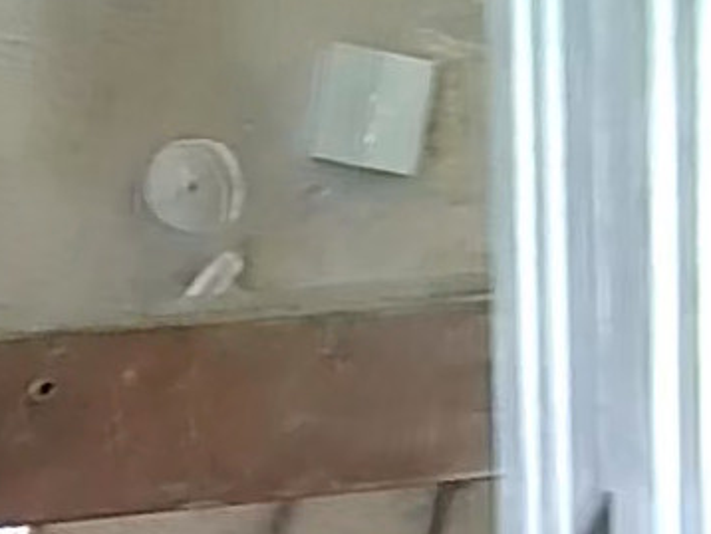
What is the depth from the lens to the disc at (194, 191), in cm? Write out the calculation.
Opposite edges: (142, 186), (246, 186)
Real size parallel to the image plane: about 7.8 cm
Size in the image = 246 - 142 = 104 px
Focal length: about 1220 px
Distance from the camera = focal length * real size / size in the image = 1220 * 7.8 / 104 = 91.5 cm
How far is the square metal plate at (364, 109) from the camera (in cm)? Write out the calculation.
Opposite edges: (310, 97), (430, 120)
Real size parallel to the image plane: about 9.1 cm
Size in the image = sqrt((430 - 310)^2 + (120 - 97)^2) = 122 px
Distance from the camera = focal length * real size / size in the image = 1220 * 9.1 / 122 = 91.0 cm
